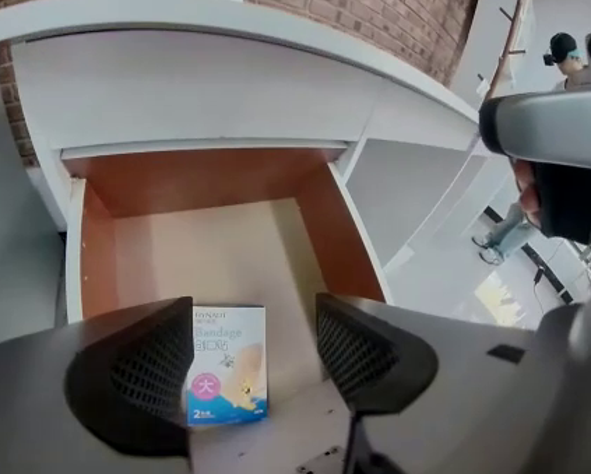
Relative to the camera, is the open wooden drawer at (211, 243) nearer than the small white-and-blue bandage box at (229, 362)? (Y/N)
N

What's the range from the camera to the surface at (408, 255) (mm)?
1089 mm

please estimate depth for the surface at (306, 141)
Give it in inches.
8.2 in

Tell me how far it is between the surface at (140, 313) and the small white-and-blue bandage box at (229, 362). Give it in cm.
19.4 cm

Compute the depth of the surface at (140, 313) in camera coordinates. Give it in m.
0.065 m

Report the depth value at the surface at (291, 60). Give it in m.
0.121 m

